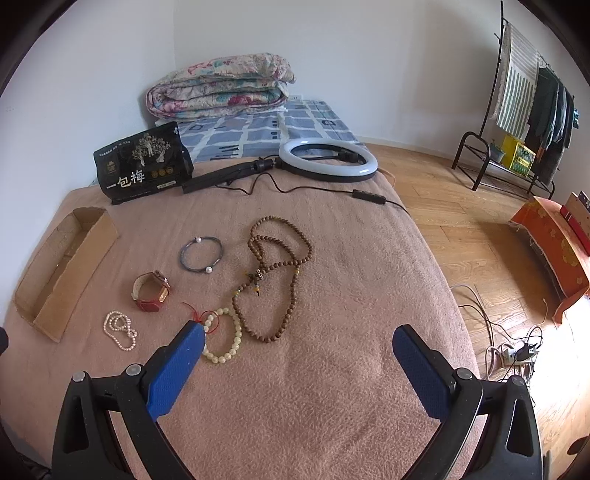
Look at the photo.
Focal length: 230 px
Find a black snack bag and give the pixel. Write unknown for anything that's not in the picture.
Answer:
(142, 164)
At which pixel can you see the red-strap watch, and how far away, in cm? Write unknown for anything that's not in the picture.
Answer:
(151, 292), 27.0 centimetres
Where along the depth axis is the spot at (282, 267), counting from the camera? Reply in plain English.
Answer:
It's 31.0 centimetres away.
